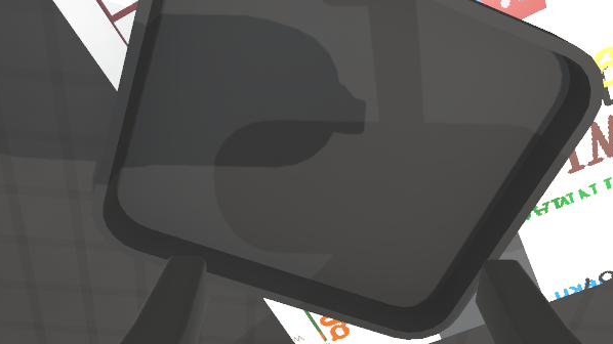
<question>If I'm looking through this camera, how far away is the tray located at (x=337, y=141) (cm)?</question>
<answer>Approximately 22.3 centimetres.</answer>
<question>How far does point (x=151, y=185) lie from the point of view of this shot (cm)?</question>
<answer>It's roughly 23.5 centimetres from the lens.</answer>
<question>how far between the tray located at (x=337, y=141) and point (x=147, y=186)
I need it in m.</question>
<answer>Around 0.089 metres, point to point.</answer>
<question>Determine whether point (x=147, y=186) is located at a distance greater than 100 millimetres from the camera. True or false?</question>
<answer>true</answer>
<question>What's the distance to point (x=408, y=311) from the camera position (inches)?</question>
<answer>10.3 inches, roughly.</answer>
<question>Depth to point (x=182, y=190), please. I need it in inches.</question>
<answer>The depth is 9.3 inches.</answer>
